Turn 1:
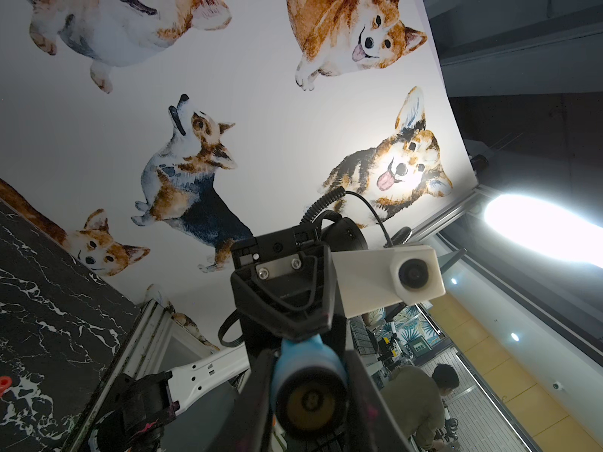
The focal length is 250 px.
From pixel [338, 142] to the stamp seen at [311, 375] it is 23 inches.
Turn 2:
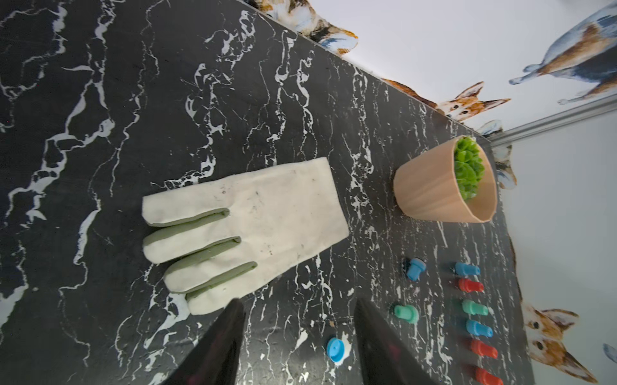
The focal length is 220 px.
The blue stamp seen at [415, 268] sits 16 inches from the camera.
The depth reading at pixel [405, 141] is 19 inches.
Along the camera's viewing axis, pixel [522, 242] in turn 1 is 21 inches out.
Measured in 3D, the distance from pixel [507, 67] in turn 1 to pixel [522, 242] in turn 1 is 88 inches.
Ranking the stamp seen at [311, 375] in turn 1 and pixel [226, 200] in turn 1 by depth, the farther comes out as pixel [226, 200] in turn 1.
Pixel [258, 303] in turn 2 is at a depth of 11 inches.
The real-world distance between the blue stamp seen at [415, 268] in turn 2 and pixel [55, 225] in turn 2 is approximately 19 inches.
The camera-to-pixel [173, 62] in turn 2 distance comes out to 11 inches.
